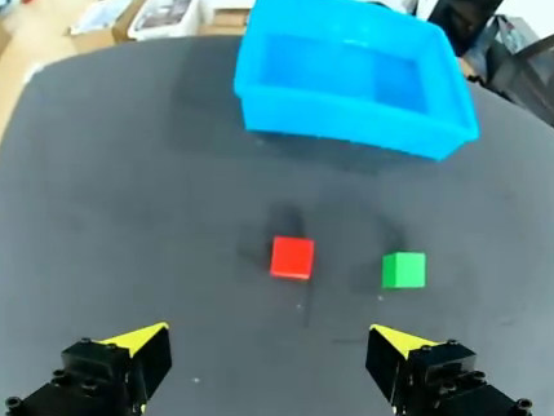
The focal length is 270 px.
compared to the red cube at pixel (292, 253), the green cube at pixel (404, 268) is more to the right in this shot.
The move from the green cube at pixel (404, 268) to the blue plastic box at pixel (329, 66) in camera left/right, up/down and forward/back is 1.7 inches left, 8.9 inches up and 2.6 inches forward.
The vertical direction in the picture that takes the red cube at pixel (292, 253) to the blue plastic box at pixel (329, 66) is up.
